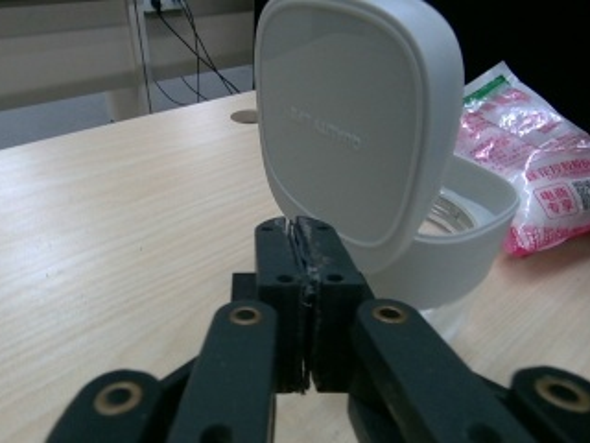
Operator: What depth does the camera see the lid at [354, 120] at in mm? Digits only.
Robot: 115
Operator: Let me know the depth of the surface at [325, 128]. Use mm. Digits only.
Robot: 126
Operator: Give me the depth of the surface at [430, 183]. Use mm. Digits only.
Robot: 108
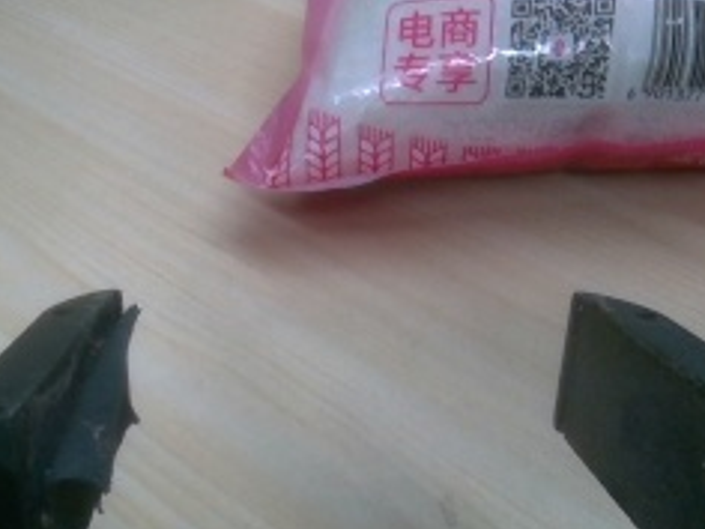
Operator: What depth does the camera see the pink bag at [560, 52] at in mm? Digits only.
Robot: 152
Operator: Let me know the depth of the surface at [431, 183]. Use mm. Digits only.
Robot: 183
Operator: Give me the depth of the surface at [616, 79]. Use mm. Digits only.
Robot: 153
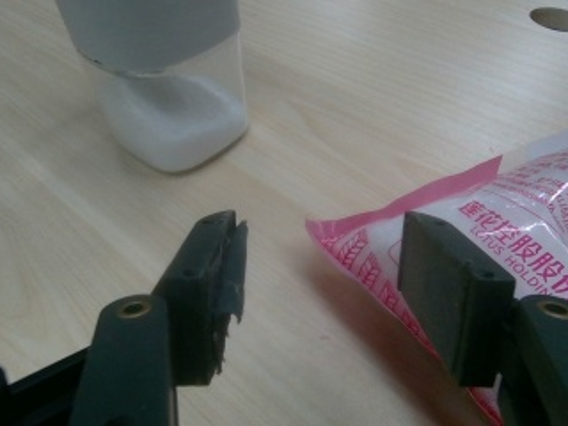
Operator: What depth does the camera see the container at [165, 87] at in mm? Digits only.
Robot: 187
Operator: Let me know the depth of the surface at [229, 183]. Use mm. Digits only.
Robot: 220
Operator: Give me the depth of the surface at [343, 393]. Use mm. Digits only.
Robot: 150
